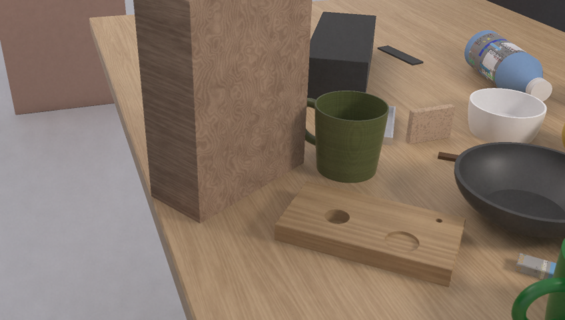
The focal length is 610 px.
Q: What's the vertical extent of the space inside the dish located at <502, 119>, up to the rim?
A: 3.1 cm
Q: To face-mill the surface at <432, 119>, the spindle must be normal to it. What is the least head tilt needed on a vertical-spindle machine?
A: 90 deg
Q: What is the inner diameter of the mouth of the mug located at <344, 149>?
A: 7.5 cm
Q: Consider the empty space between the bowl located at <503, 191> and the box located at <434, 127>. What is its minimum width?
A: 9.2 cm
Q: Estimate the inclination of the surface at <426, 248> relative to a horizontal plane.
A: 0 deg
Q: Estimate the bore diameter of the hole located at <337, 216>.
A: 2.3 cm
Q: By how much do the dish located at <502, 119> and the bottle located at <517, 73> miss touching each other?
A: 3.0 cm
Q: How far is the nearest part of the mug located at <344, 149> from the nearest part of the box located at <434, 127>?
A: 6.2 cm
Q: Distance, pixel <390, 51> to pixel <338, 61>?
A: 24.5 cm
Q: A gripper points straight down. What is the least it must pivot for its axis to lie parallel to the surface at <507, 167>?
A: 44 deg
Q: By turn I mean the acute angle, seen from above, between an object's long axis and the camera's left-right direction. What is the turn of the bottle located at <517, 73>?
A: 80 deg
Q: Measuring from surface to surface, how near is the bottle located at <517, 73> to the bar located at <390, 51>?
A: 6.4 cm
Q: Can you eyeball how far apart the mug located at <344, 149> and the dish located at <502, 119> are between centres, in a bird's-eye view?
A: 22.7 cm
